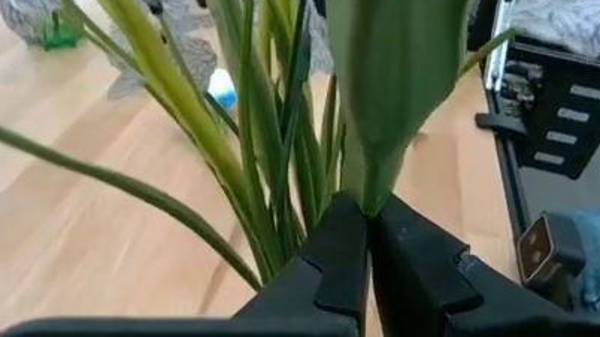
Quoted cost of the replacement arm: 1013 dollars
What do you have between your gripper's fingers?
The base of a green leaf
Please tell me the depth of the point at pixel 370,181 as seen from the camera. Use mm.
96 mm
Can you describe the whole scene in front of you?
Long green stems and leaves fill the middle of the view, with a black gripper closed around the base of a wide leaf. Behind them is a light wooden surface with some grey, leaf-like pieces near the top. Black equipment and part of something blue are visible on the right.
Which object has the greater depth, the point at 75,255 or the point at 300,294?
the point at 75,255
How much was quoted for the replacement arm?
1013 dollars
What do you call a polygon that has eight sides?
A polygon with eight sides is called an octagon.
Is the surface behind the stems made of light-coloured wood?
Yes, it looks like light-coloured wood.
